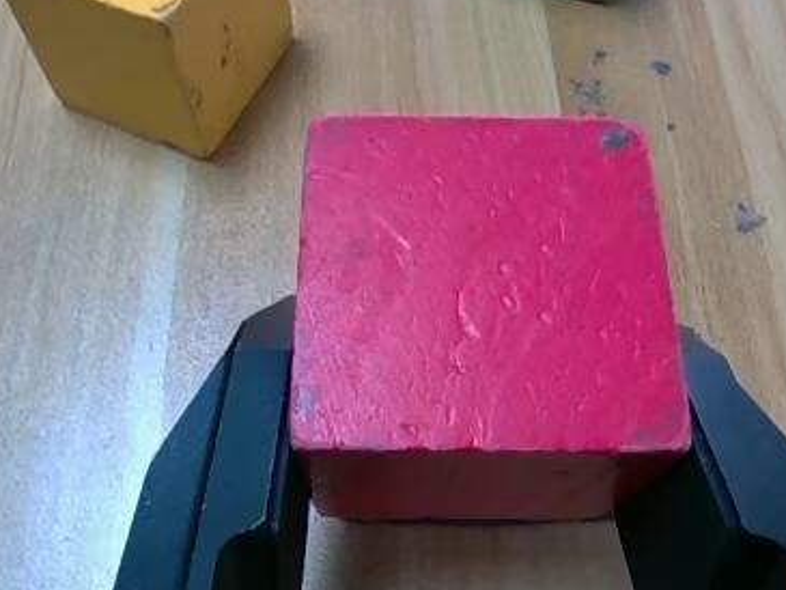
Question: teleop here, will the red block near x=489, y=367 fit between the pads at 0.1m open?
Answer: Yes.

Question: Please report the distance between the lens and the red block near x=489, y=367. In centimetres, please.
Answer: 9.1

